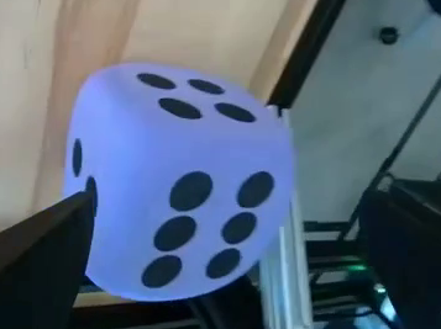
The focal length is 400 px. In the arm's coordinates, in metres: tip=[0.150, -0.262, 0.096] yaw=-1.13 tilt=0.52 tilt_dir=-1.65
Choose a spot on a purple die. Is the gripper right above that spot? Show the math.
Purple die: at (178, 201)
Where the gripper would land: (189, 155)
Offset right in the picture: about -0.005 m
Offset up in the picture: about -0.018 m
Picture right, in the arm's axes = (cos(yaw), sin(yaw)) = (cos(-1.13), sin(-1.13)) = (0.427, -0.904)
Picture up, in the arm's axes = (-sin(yaw), cos(yaw)) = (0.904, 0.427)
Move = offset right * picture right + offset up * picture up = -0.005 * (0.427, -0.904) + (-0.018) * (0.904, 0.427) = (-0.018, -0.003) m
New position = tip + move = (0.150, -0.262) + (-0.018, -0.003) = (0.132, -0.265) m
Distance to move = sqrt((-0.018)^2 + (-0.003)^2) = 0.018 m
Lined up (within 0.02 m)? 0.018 < 0.02, so yes
